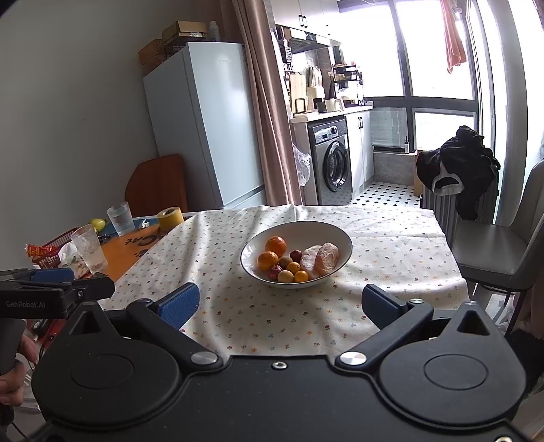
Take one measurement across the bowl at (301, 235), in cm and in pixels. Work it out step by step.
Real size ≈ 20.4 cm
Opposite edges: (241, 263), (352, 246)
Size in pixels = √((352 - 241)² + (263 - 246)²) = 112 px
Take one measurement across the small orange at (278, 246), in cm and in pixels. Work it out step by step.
Real size ≈ 4.1 cm
Opposite edges: (267, 240), (286, 250)
Size in pixels = √((286 - 267)² + (250 - 240)²) = 21 px
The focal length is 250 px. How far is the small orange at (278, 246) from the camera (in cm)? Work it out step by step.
Distance = focal length · real size / size in pixels = 250 · 4.1 / 21 = 48.8 cm
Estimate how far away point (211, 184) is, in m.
1.243
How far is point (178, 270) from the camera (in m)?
0.523
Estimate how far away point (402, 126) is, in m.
2.508
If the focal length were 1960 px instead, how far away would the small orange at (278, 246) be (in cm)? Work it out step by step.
Distance = focal length · real size / size in pixels = 1960 · 4.1 / 21 = 382.7 cm
